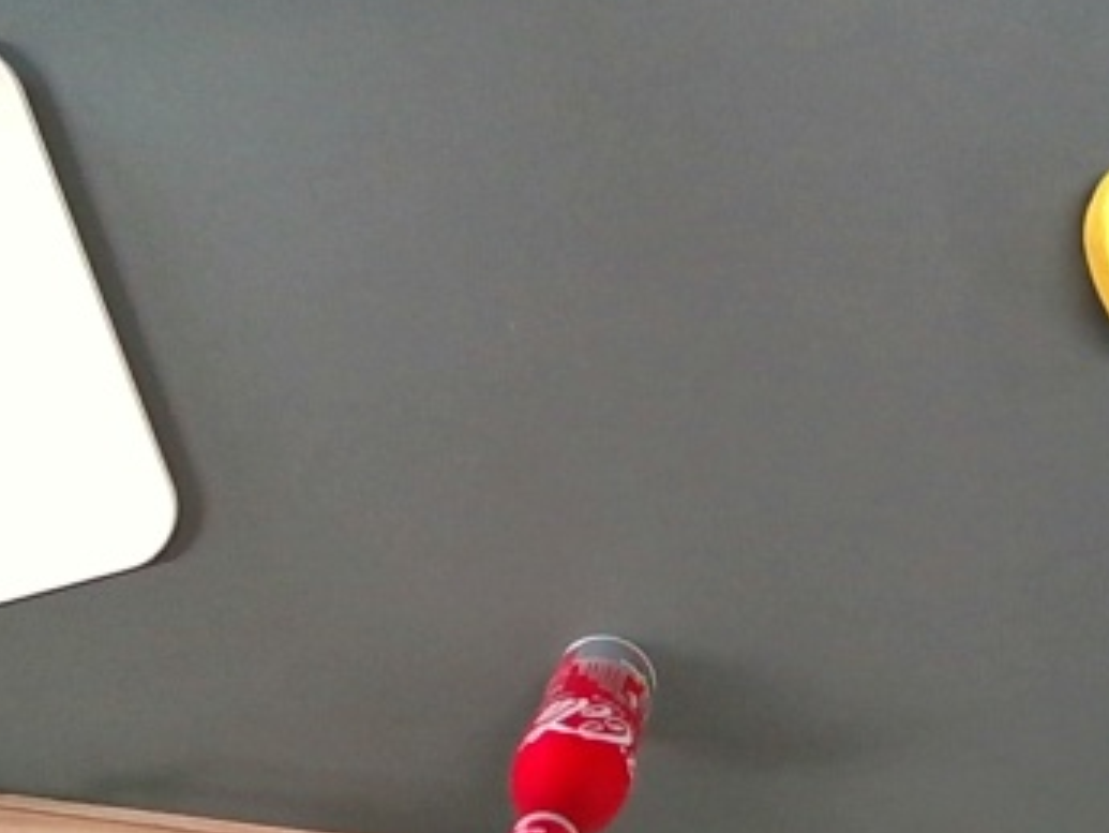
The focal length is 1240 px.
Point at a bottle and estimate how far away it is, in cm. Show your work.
Pixel: (573, 767)
Opposite edges: (514, 751), (630, 789)
Size in pixels = sqrt((630 - 514)^2 + (789 - 751)^2) = 122 px
Real size ≈ 5.3 cm
Distance = focal length * real size / size in pixels = 1240 * 5.3 / 122 = 53.9 cm
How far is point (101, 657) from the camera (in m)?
0.638
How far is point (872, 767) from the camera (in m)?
0.648
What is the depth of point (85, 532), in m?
0.622
